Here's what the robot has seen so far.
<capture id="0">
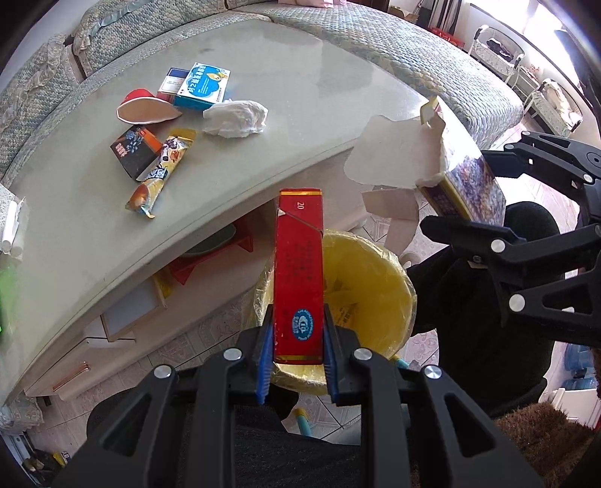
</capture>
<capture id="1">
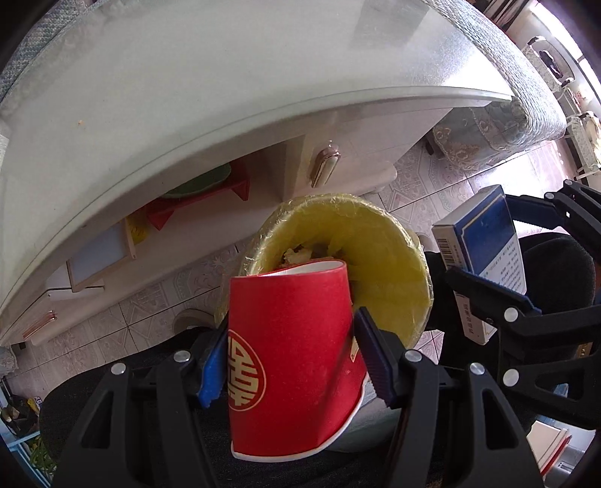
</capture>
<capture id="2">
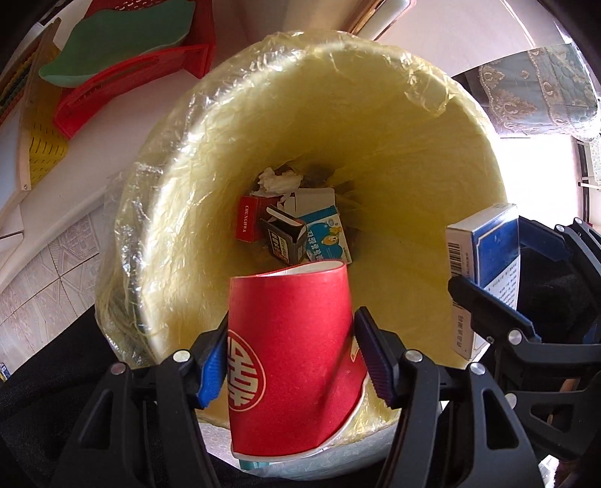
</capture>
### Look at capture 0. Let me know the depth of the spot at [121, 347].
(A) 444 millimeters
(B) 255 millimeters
(A) 444 millimeters

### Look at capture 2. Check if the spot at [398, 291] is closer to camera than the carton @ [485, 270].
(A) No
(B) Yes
(A) No

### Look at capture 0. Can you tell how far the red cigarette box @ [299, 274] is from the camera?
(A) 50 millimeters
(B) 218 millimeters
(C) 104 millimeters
(C) 104 millimeters

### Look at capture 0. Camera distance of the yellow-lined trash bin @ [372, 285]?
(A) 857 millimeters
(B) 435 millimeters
(B) 435 millimeters

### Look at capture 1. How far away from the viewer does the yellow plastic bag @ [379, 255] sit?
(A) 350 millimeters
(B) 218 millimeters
(A) 350 millimeters

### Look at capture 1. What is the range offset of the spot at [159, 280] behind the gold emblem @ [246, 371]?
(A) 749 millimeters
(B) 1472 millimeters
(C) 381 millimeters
(C) 381 millimeters

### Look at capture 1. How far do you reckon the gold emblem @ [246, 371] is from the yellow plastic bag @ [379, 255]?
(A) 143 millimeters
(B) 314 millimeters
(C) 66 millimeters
(B) 314 millimeters

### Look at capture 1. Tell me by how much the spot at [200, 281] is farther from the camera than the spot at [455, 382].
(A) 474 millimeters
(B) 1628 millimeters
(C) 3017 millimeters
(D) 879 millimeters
(A) 474 millimeters

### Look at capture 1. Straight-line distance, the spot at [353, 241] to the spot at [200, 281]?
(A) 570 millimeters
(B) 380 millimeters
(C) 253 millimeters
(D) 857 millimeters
(B) 380 millimeters

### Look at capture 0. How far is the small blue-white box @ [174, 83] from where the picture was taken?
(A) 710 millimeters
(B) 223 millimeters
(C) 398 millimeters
(B) 223 millimeters

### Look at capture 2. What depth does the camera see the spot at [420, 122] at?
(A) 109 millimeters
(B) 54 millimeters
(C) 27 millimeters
(A) 109 millimeters

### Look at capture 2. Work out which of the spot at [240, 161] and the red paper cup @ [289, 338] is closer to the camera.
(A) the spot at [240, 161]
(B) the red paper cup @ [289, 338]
(B) the red paper cup @ [289, 338]

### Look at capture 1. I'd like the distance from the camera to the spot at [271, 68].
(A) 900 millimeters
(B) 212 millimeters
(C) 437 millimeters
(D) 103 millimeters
(D) 103 millimeters

